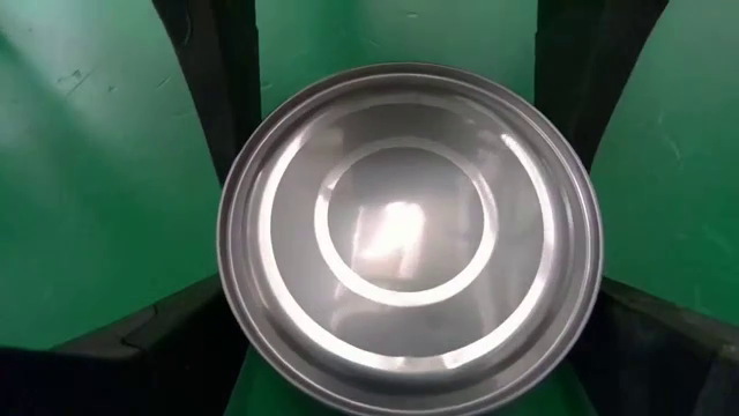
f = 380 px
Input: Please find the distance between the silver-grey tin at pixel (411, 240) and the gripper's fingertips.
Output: 2.9 cm
